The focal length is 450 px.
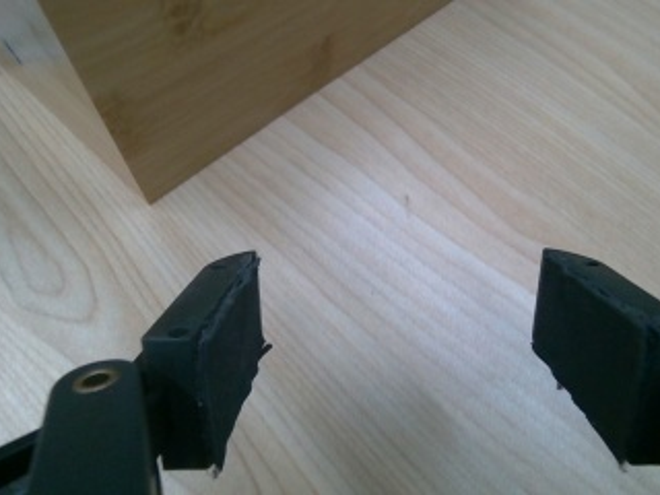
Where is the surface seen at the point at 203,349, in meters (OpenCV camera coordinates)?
(-0.018, 0.015, 0.066)

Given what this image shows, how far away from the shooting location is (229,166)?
0.545 feet

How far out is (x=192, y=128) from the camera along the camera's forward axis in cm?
14.8

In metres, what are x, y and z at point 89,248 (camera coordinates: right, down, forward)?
(-0.076, 0.000, 0.148)

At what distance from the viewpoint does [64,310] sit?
0.14 metres

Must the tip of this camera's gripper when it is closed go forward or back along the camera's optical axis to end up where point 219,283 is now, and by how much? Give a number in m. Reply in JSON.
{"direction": "back", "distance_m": 0.029}

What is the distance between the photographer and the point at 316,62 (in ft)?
0.57

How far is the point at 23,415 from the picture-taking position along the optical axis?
0.12 m

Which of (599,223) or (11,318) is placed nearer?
(11,318)

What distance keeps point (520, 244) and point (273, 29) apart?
11.1cm

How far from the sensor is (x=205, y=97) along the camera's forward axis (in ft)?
0.47

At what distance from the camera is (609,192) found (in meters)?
0.17

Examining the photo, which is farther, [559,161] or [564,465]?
[559,161]

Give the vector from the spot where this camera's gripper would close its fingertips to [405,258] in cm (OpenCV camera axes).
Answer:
(0.9, -0.3, 4.0)

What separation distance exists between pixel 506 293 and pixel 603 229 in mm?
50

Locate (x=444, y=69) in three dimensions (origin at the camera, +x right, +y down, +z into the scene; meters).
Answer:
(0.052, -0.080, 0.197)

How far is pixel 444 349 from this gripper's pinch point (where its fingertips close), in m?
0.04

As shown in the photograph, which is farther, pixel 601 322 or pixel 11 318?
pixel 11 318

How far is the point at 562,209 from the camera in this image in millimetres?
164

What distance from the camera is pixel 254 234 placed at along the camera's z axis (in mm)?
153

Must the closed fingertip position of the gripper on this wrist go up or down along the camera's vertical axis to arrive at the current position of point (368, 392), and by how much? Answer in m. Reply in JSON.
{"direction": "down", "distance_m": 0.036}

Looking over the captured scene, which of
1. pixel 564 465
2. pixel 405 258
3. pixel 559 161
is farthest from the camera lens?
pixel 559 161

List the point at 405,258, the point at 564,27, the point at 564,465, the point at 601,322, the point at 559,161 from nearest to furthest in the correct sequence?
the point at 601,322, the point at 564,465, the point at 405,258, the point at 559,161, the point at 564,27

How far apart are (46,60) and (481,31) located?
181mm

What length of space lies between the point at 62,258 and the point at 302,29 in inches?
4.28

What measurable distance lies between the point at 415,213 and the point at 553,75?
10.7cm

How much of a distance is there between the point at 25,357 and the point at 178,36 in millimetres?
99
